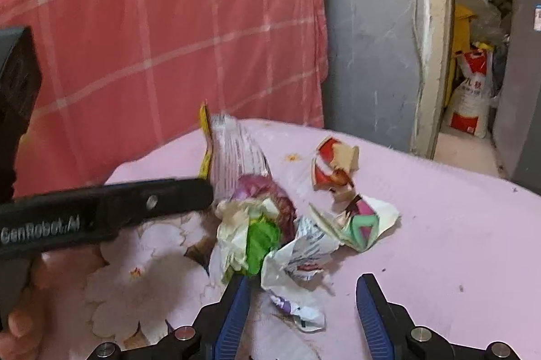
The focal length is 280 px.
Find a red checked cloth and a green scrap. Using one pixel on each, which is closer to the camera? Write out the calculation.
Red checked cloth: pixel (176, 37), depth: about 24.5 cm
Green scrap: pixel (263, 241), depth: about 12.8 cm
Compare the depths: 12.8 < 24.5
Closer to the camera: green scrap
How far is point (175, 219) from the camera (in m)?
0.18
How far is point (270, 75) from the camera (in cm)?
40.9
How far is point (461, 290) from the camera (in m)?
0.13
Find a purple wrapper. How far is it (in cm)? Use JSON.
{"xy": [264, 191], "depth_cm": 14.7}
